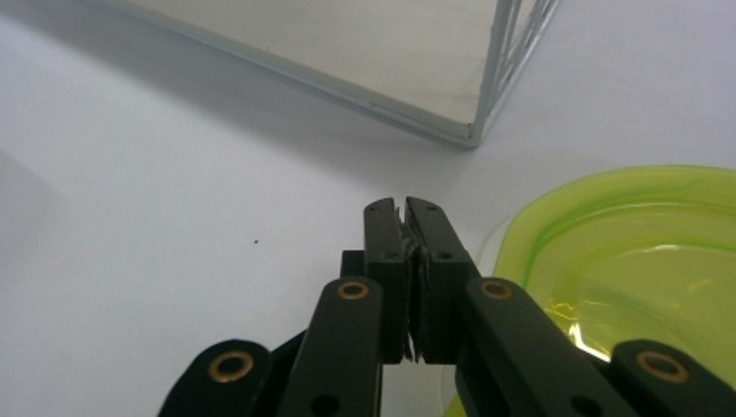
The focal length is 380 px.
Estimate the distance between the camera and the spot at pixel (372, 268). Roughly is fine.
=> 8 cm
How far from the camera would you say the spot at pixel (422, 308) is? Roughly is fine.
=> 8 cm
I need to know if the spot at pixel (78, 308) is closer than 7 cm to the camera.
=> no
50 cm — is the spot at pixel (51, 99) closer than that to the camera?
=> yes
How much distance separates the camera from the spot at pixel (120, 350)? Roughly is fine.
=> 16 cm
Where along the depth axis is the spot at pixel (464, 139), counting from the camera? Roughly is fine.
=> 17 cm
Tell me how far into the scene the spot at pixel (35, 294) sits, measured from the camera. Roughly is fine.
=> 17 cm
